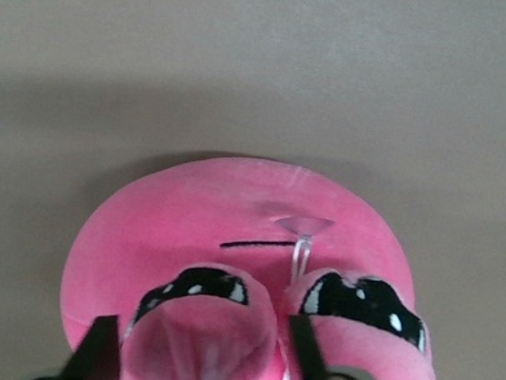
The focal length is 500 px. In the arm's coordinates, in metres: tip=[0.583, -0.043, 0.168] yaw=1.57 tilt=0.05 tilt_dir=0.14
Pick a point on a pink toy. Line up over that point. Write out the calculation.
Pink toy: at (208, 251)
Where the gripper would land: (202, 339)
Error right in the picture ≈ -0.001 m
Error up in the picture ≈ 0.000 m
Picture right, in the arm's axes = (cos(yaw), sin(yaw)) = (cos(1.57), sin(1.57)) = (0.001, 1.000)
Picture up, in the arm's axes = (-sin(yaw), cos(yaw)) = (-1.000, 0.001)
Move = error right × picture right + error up × picture up = -0.001 × (0.001, 1.000) + 0.000 × (-1.000, 0.001) = (0.000, -0.001) m
Target = tip + move = (0.583, -0.043) + (0.000, -0.001) = (0.583, -0.044) m
Length of the move = √(0.000² + (-0.001)²) = 0.001 m
Lined up before moving (within 0.02 m)? 0.001 < 0.02, so yes
